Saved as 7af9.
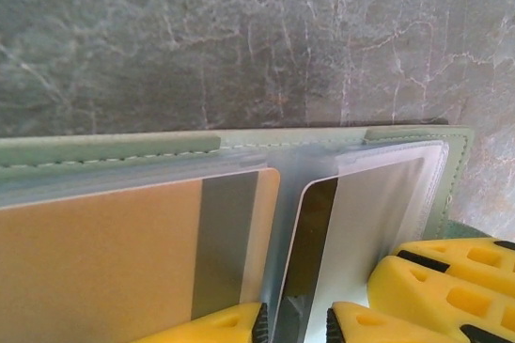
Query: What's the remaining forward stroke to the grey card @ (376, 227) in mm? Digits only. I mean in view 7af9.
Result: 25
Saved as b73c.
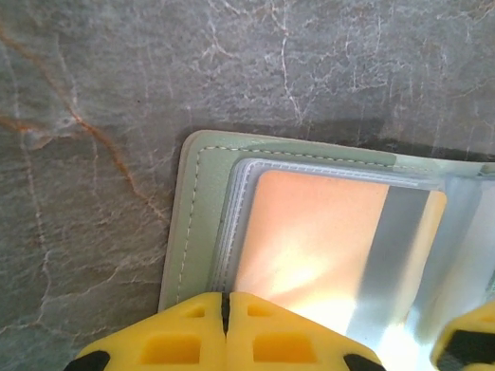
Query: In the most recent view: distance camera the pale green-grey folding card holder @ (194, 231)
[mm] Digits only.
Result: 85
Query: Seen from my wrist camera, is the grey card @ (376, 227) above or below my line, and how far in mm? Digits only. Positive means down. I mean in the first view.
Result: -11
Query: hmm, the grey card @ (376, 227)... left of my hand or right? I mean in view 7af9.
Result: right
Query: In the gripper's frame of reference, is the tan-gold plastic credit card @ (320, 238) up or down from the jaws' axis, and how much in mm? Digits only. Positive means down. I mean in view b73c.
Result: -12
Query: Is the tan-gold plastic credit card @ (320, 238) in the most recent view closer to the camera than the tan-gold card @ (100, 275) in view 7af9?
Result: no
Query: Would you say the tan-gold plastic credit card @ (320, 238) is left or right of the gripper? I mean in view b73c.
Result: right
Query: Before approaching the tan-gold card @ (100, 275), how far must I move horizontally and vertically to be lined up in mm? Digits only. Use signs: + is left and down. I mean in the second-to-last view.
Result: 32, -32
